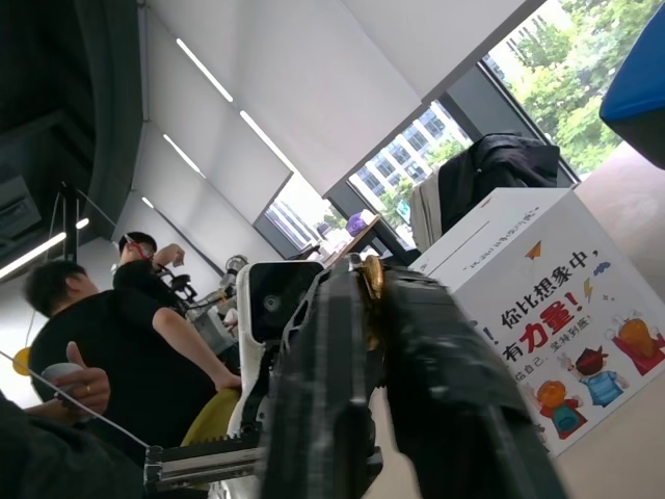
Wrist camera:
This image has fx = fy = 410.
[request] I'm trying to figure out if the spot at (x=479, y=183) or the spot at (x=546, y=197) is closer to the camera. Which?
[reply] the spot at (x=546, y=197)
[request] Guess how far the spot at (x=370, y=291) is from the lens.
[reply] 8.4 centimeters
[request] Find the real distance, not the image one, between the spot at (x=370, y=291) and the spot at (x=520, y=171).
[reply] 77.5 centimeters
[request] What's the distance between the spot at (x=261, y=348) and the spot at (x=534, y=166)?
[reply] 74.3 centimeters
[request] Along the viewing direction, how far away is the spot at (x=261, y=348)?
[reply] 18.9 centimeters
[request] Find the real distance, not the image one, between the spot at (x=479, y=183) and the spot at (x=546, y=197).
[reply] 55.9 centimeters
